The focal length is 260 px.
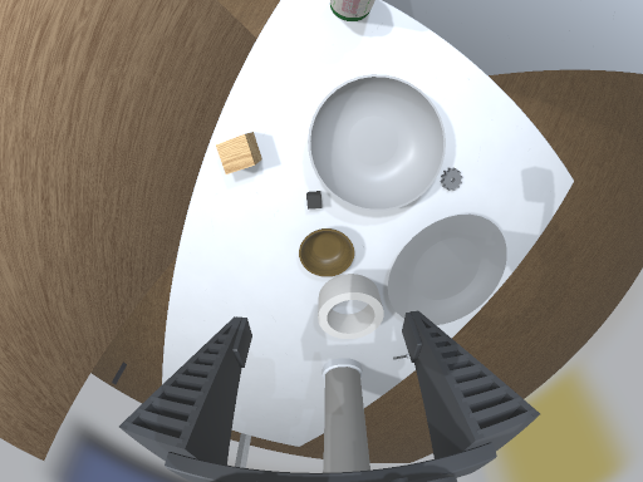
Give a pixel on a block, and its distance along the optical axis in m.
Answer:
(239,152), 0.289 m

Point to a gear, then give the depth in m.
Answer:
[455, 178], 0.330 m

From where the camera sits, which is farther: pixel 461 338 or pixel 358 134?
pixel 461 338

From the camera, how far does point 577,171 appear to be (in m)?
1.17

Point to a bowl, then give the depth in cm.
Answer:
(377,142), 31.6 cm

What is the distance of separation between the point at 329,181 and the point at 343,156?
1.70 inches

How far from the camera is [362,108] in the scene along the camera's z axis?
0.967ft

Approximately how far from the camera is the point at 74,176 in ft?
1.17

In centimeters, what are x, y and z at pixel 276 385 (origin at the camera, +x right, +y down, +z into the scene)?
(-11.3, 36.8, 58.3)

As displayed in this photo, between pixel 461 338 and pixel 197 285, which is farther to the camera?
pixel 461 338

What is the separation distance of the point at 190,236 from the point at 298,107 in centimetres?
26.1

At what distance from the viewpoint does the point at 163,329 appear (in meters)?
1.87

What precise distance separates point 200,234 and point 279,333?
0.24 meters

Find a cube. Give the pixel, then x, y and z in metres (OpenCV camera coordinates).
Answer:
[314,200], at (-0.009, -0.054, 0.339)

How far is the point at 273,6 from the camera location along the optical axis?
869 millimetres

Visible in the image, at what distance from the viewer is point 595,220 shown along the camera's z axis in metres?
1.33

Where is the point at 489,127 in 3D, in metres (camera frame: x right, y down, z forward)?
(0.244, -0.165, 0.298)

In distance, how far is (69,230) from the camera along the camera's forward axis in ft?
1.30

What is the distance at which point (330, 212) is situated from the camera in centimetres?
36.7

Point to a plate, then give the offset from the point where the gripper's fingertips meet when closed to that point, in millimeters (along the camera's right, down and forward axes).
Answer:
[448,269], offset (215, 9, 292)

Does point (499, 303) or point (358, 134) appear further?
point (499, 303)

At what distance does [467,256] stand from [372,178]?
0.22 metres
